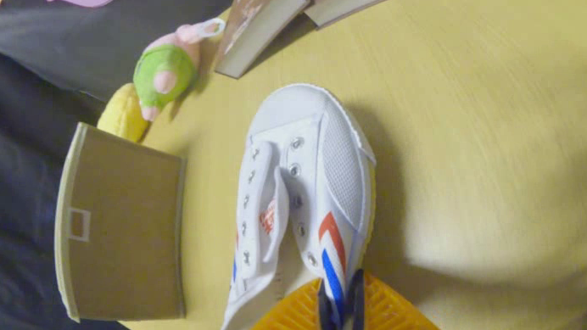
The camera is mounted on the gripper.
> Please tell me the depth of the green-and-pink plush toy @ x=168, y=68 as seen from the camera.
40.7 centimetres
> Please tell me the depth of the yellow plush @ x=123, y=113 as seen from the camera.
55.0 centimetres
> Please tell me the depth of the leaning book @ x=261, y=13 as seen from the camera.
28.0 centimetres
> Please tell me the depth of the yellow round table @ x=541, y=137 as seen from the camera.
12.5 centimetres
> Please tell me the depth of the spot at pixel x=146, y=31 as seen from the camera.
71.4 centimetres
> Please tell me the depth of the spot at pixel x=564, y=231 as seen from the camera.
10.2 centimetres
